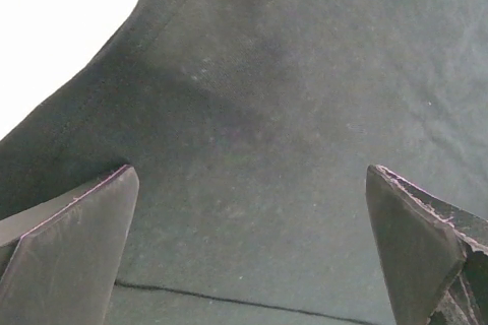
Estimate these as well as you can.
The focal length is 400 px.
need to line the fingers up with the black cloth located at x=342, y=17, which way, left or right?
Answer:
right
Tell me the distance between the camera and the black cloth located at x=342, y=17. I need it in metres. Leave out the unit.
Answer:
0.175
